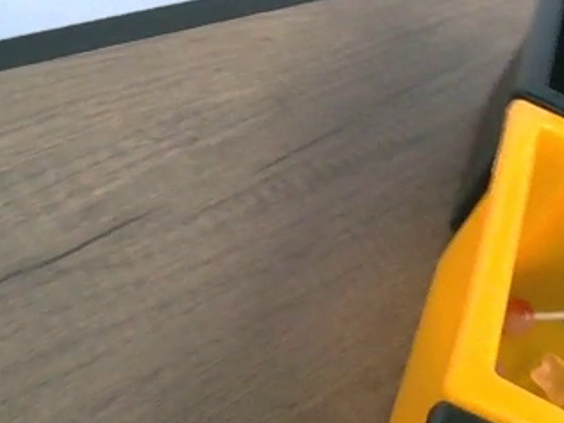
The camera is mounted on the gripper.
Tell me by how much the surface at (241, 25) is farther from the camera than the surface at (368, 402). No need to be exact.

113 mm

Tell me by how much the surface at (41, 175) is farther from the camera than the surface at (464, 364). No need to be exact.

104 mm

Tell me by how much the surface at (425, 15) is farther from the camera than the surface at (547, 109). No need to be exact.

167 mm

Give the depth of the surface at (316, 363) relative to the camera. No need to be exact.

237 mm

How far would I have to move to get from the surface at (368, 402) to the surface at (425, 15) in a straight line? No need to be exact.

244 mm

